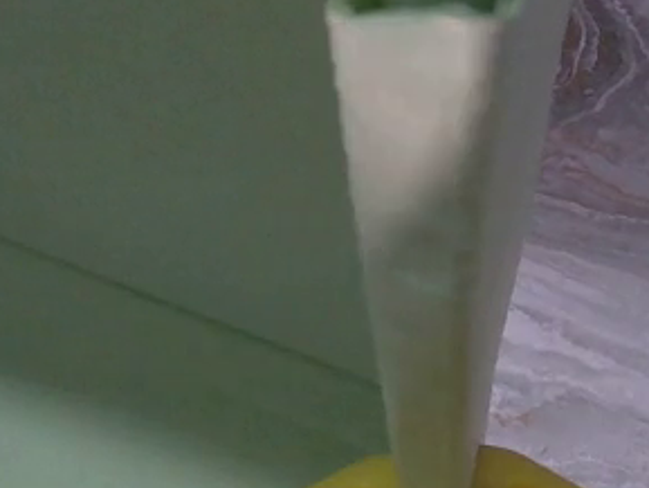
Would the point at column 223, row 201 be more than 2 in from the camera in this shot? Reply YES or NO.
YES.
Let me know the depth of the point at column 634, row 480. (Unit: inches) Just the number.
10.4
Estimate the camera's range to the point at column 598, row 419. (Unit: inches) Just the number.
10.6
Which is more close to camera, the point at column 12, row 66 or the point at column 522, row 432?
point at column 12, row 66
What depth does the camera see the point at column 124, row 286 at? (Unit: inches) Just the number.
6.2
